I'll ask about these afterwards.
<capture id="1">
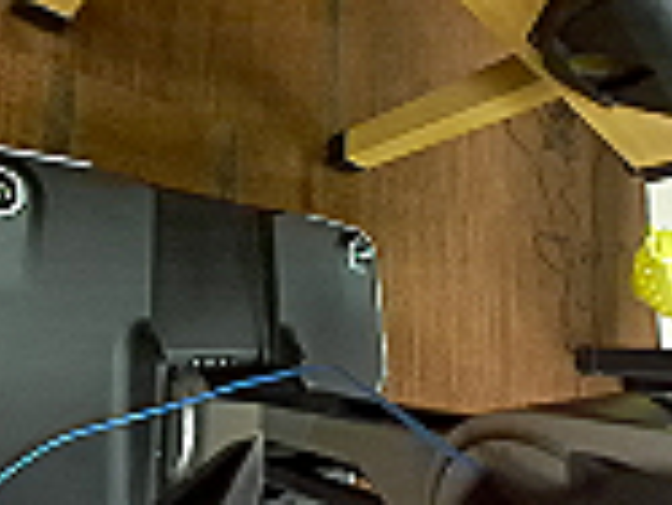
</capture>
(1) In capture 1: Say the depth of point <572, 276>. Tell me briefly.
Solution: 2.093 metres, roughly.
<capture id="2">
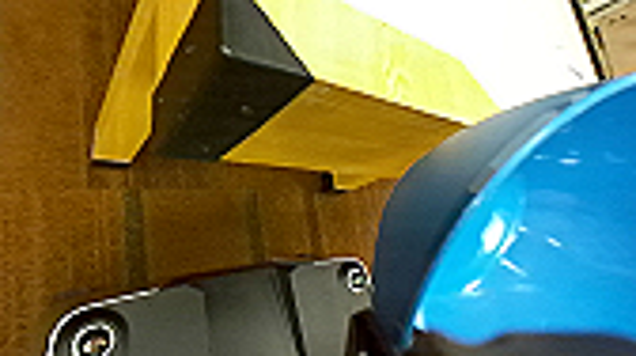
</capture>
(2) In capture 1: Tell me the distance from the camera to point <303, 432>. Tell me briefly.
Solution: Roughly 0.403 metres from the viewpoint.
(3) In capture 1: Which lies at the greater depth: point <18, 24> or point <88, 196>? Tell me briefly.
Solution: Point <18, 24>, I'd say.
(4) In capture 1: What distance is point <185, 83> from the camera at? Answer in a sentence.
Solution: It's about 0.974 metres away.
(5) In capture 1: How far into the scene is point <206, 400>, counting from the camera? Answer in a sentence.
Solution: I'd estimate 0.483 metres.
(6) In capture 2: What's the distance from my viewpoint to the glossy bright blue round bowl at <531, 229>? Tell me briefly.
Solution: Close to 0.173 metres.
